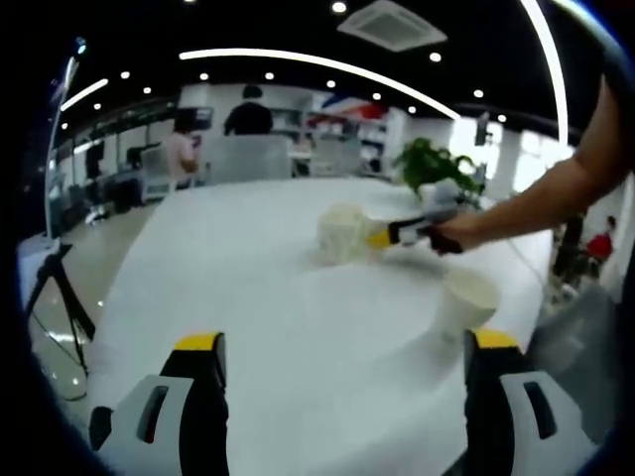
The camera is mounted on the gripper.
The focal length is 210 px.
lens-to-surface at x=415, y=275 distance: 39.6 cm
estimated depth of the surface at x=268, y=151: 102.3 cm
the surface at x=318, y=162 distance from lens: 272.5 cm
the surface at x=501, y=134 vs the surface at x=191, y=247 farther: The surface at x=501, y=134
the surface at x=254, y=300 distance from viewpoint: 28.8 cm
